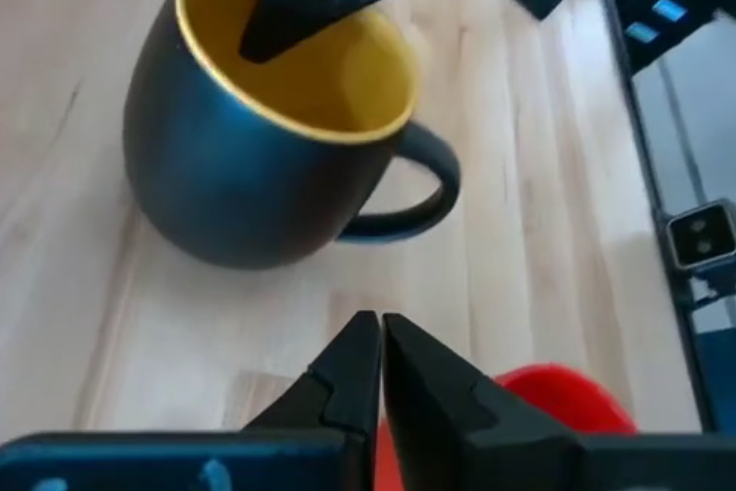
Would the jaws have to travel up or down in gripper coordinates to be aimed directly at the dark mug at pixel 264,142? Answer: Up.
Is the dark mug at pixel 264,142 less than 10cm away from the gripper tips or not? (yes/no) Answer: Yes.
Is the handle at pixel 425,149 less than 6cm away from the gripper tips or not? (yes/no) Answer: No.
